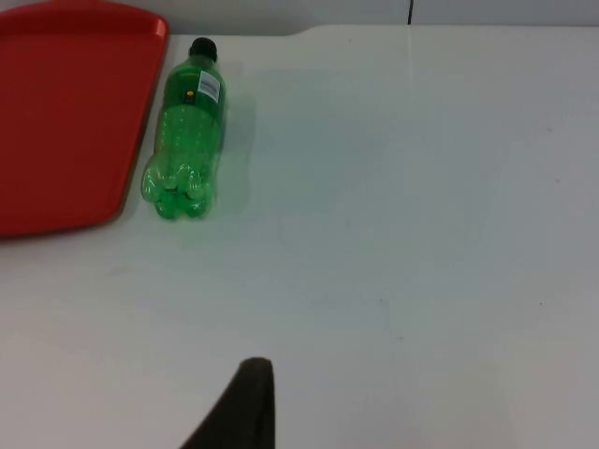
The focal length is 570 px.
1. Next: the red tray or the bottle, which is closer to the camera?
It's the bottle.
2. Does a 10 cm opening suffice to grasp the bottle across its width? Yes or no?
Yes.
